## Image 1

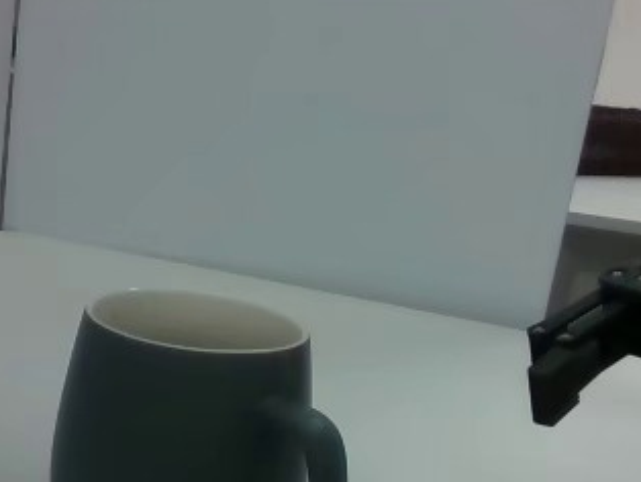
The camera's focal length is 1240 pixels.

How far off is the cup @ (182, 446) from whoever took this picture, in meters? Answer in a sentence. I'd say 0.400 m.
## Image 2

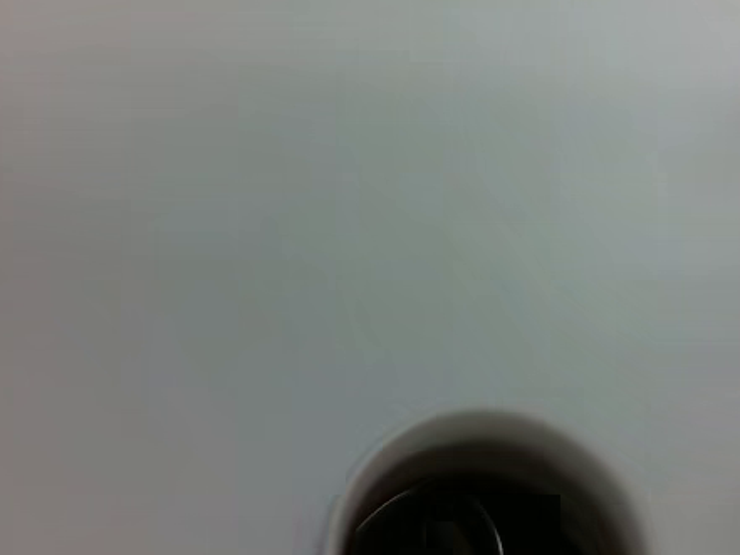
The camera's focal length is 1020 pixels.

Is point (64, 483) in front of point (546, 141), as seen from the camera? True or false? True
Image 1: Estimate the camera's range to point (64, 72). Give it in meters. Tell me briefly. Close to 0.891 m.
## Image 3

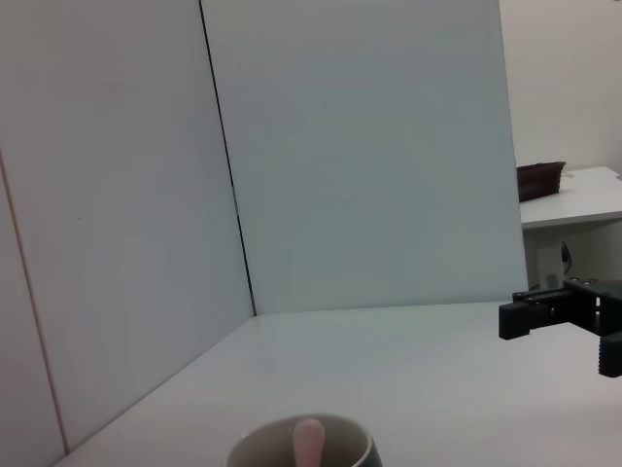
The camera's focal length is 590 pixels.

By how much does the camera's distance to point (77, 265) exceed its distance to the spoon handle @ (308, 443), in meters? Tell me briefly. Approximately 0.242 m.
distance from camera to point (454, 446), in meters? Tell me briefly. Approximately 0.447 m.
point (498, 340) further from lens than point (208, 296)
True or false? False
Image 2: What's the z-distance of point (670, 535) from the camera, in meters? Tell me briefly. Approximately 0.332 m.
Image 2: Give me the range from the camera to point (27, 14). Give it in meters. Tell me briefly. Close to 0.451 m.
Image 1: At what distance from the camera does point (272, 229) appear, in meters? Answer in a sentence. I'd say 0.877 m.
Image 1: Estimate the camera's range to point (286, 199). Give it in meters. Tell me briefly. Depth: 0.871 m.
